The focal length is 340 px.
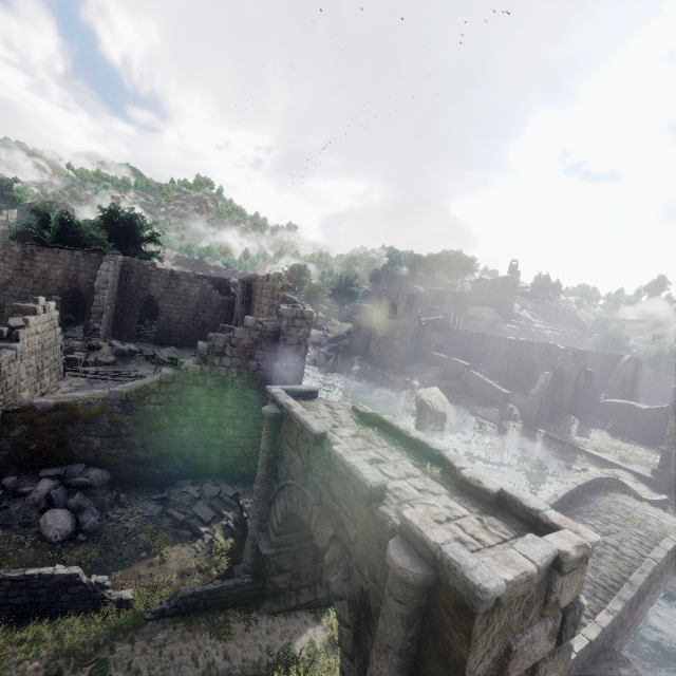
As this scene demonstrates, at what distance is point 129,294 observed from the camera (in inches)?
1120

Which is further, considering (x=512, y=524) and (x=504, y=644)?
(x=512, y=524)

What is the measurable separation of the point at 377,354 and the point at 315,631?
4453 centimetres

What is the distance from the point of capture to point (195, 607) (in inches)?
325

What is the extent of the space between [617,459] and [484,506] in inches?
1233

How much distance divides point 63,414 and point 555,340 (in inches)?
3472

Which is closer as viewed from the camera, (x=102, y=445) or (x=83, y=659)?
(x=83, y=659)

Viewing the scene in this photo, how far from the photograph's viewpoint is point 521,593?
12.8 ft

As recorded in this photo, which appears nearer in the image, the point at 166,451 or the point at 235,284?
the point at 166,451

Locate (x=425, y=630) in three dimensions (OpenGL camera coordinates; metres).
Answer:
(1.08, -3.63, -4.20)

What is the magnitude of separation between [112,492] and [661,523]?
2248 centimetres

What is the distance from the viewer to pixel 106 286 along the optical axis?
78.0ft

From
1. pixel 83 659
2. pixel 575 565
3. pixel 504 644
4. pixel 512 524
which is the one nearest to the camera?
pixel 504 644

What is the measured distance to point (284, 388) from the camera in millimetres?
10148

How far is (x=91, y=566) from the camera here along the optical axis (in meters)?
8.95

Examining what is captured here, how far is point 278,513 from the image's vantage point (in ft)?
28.1

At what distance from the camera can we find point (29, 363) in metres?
13.2

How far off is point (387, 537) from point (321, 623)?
654 cm

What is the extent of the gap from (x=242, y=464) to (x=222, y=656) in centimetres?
703

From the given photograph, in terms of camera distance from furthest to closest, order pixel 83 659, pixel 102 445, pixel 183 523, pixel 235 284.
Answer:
pixel 235 284 → pixel 102 445 → pixel 183 523 → pixel 83 659

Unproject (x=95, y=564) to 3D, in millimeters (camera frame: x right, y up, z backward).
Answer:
(-6483, -6059, -9039)

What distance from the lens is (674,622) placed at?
601 inches

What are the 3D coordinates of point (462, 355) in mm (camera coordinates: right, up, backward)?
(20448, -2871, -55688)
